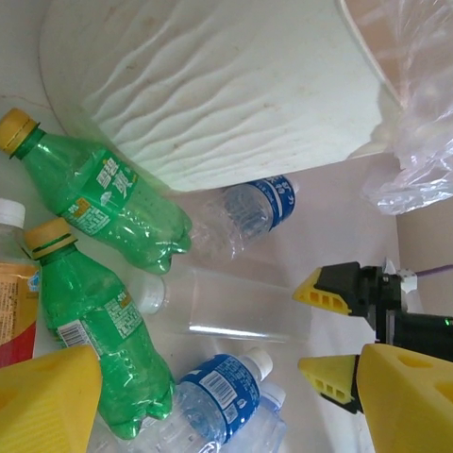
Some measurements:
Across the image, toward the blue label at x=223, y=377, which way does the bottle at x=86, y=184 need to go? Left or right?
A: right
B: left
=> A
To put the bottle at the blue label, which way in the frame must it move? Choose up or down.
A: up
B: down
=> B
